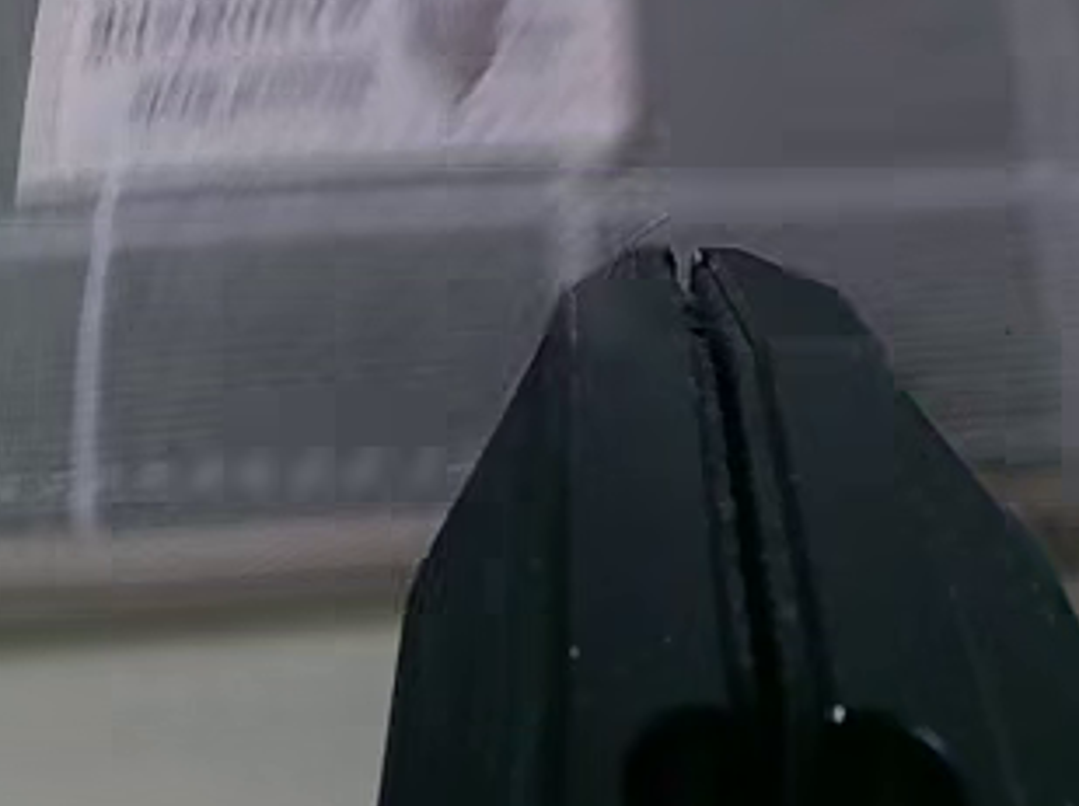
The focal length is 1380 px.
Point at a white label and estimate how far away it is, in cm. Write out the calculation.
Position in the image: (455, 33)
Edges: (32, 56), (631, 22)
Size in the image = √((631 - 32)² + (56 - 22)²) = 600 px
Actual size ≈ 5.4 cm
Depth = focal length × actual size / size in the image = 1380 × 5.4 / 600 = 12.4 cm
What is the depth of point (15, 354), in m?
0.11
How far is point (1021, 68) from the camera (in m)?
0.11
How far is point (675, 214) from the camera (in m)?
0.11
